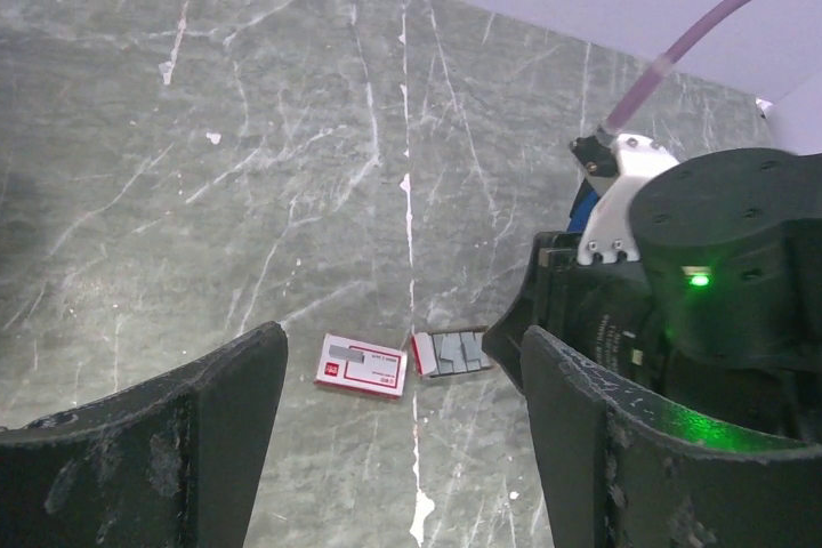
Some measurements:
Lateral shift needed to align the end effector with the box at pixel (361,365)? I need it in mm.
left 43 mm

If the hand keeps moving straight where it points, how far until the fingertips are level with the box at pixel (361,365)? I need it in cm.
approx. 10.9 cm

